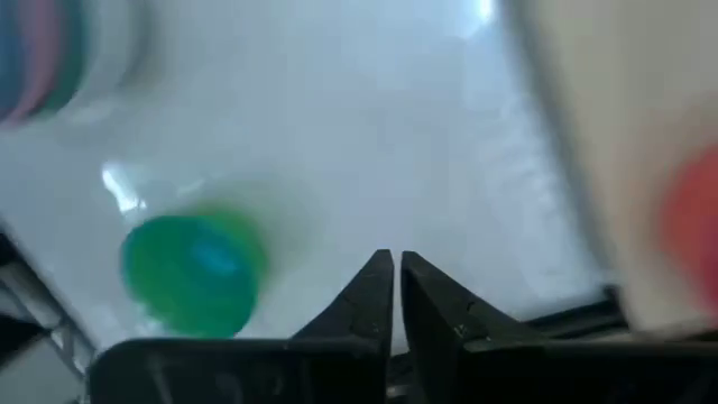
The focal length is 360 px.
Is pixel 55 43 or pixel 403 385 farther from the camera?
pixel 403 385

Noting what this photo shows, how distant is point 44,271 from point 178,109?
25.9cm

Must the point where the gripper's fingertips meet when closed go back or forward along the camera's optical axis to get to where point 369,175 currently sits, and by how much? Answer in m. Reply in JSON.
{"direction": "forward", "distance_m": 0.172}

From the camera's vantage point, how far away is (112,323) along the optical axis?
1.275ft

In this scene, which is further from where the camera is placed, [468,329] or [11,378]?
[11,378]

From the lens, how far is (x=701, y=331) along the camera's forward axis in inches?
9.19

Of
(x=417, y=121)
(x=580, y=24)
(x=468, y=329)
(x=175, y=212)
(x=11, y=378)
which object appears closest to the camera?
(x=468, y=329)

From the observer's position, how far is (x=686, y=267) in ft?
0.721

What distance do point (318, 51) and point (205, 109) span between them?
103 mm

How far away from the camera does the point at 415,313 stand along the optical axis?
85mm

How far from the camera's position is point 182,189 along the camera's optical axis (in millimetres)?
315

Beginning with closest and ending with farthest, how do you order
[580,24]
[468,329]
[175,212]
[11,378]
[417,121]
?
[468,329] < [580,24] < [417,121] < [175,212] < [11,378]

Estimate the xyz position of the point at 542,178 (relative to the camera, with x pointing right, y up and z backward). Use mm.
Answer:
(131, 18, -262)

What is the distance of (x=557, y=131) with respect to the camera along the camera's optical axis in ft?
0.823

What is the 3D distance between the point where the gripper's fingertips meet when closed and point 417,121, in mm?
176

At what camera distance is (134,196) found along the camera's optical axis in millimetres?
328

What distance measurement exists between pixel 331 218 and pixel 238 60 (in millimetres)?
140

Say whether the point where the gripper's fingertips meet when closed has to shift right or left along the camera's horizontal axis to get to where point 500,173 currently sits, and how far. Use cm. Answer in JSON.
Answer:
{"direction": "right", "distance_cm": 9.2}

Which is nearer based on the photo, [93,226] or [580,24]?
[580,24]

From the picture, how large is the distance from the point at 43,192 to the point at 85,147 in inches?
3.11

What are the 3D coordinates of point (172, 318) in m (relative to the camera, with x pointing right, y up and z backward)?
(-0.171, -0.103, -0.324)

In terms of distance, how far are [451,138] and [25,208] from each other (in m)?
0.417

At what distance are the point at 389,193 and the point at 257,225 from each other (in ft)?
0.388

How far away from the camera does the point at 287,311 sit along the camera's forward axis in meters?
0.334

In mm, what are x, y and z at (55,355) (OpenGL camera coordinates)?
(-352, -174, -412)

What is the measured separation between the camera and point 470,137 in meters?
0.261

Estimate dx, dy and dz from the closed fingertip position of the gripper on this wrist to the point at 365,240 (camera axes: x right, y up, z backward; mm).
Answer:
(-8, -12, -189)
